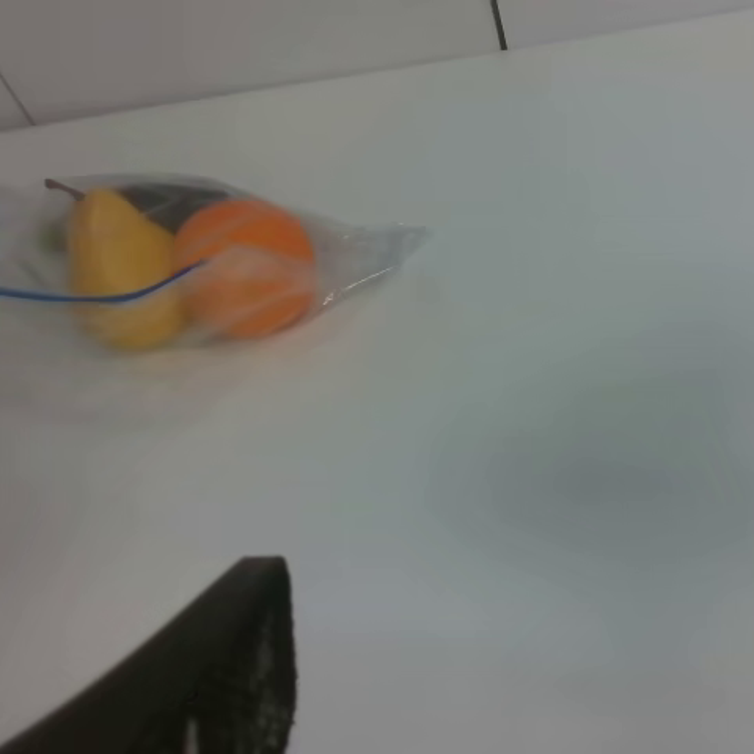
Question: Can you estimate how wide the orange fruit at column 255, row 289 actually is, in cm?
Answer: about 6.7 cm

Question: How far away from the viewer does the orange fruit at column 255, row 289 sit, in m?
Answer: about 0.512 m

